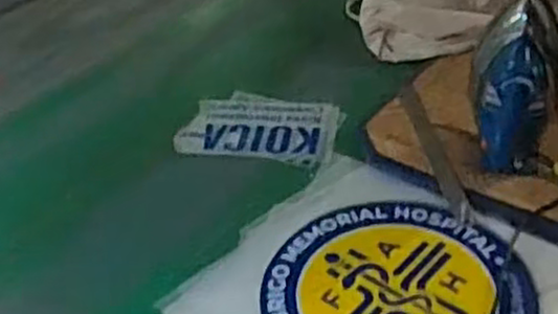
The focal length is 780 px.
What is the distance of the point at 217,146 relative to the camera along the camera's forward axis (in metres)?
1.127

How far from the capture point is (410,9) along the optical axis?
126.9 centimetres

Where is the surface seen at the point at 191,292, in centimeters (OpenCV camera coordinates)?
(-10.1, 15.6, 90.0)

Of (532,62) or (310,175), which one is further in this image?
(310,175)

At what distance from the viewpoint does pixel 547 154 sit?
3.359 feet

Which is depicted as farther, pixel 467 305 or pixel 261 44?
pixel 261 44

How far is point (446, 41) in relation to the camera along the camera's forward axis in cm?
124.4

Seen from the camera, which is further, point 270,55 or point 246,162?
point 270,55

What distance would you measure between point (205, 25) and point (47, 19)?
0.347m

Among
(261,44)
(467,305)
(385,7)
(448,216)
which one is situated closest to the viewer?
(467,305)

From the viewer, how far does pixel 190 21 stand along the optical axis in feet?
5.204

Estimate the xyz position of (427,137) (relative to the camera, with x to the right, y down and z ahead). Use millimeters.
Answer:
(202, -27, 1067)

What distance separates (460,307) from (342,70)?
1.825 ft

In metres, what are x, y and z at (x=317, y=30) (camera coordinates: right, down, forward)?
(0.072, -0.235, 1.445)

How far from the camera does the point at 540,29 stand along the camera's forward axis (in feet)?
2.965

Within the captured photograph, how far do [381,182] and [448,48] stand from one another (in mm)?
331

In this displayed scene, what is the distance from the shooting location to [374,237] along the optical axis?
94.8 centimetres

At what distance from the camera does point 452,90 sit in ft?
3.734

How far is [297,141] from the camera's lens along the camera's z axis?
43.87 inches

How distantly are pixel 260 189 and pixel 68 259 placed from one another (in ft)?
0.850

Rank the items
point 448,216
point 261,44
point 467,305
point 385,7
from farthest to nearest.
point 261,44 → point 385,7 → point 448,216 → point 467,305

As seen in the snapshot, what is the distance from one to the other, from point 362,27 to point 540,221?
504 millimetres

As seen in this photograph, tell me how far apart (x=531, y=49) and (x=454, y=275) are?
0.273 metres
